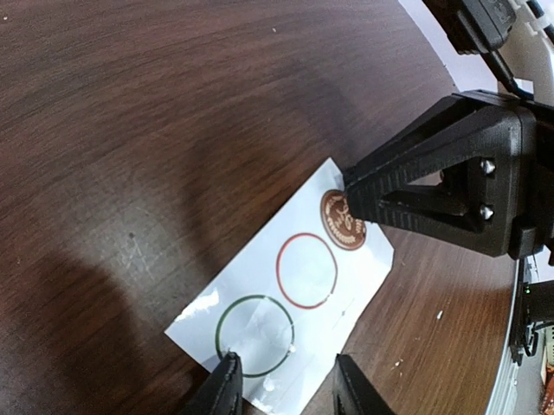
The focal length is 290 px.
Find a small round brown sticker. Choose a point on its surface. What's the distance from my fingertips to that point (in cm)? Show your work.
Where the fingertips would meet: at (287, 367), depth: about 9.3 cm
Small round brown sticker: at (344, 229), depth: about 14.1 cm
Forward = object depth - fingertip depth = 14.1 - 9.3 = 4.8 cm
Right of the fingertips: about 2.9 cm
Down from the fingertips: about -4.6 cm
Distance = sqrt(forward^2 + right^2 + down^2) = sqrt(4.8^2 + 2.9^2 + (-4.6)^2) = 7.3 cm
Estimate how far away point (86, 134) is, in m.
0.085
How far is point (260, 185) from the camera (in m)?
0.122
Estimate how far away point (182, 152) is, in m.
0.105
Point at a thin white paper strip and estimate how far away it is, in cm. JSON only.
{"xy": [286, 304], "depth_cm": 11.3}
